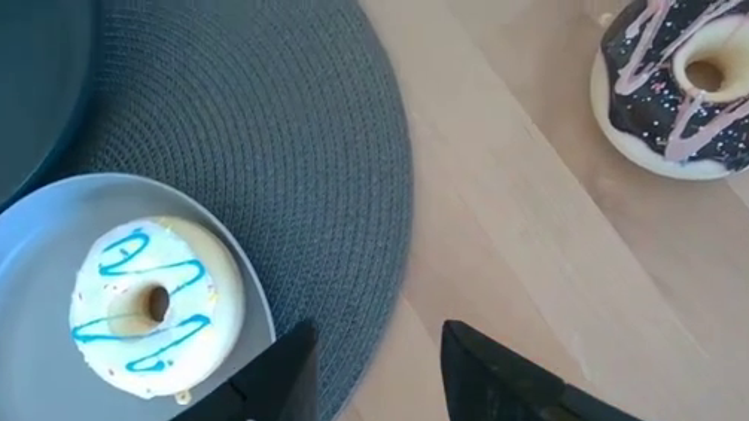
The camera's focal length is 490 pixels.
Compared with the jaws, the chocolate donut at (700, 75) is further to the right in the image.
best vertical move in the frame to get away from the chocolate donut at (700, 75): down
